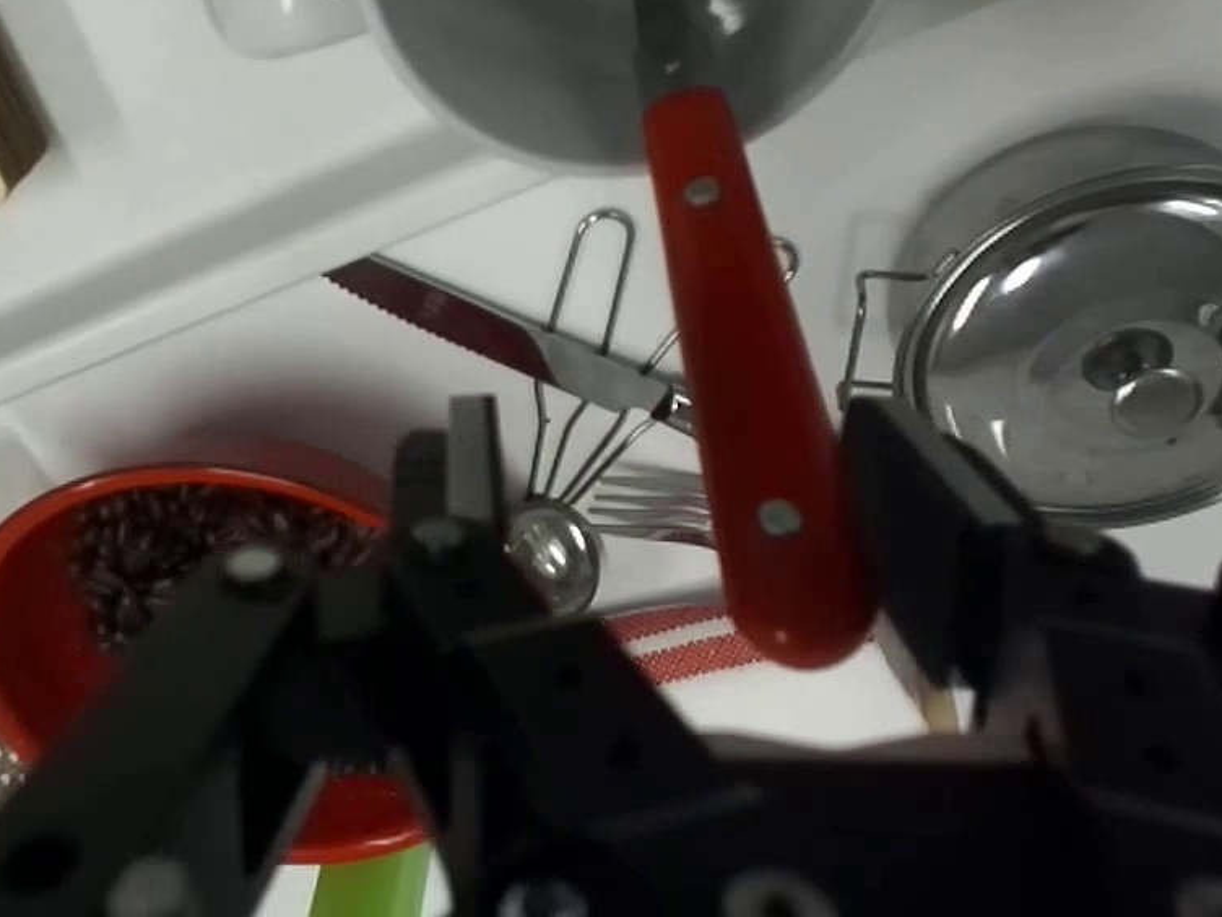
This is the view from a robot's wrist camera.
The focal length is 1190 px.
Query: Suppose a robot drags the handle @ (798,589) a little to the right. Relative to the image, is that away from the centre or toward the centre?
Result: away from the centre
Query: Is the red bowl @ (33,659) closer to the image's right edge than to its left edge?
Result: no
